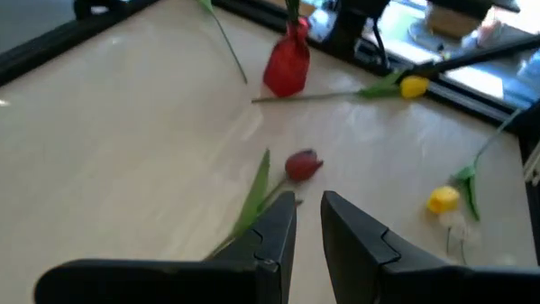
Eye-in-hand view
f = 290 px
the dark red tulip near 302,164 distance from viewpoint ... 14.4 inches
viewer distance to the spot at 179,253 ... 11.6 inches
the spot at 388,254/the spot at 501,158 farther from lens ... the spot at 501,158
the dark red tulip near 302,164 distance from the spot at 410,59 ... 15.4 inches
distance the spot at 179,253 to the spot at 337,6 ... 18.8 inches
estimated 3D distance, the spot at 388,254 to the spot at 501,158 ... 22.0 inches
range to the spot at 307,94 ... 19.4 inches
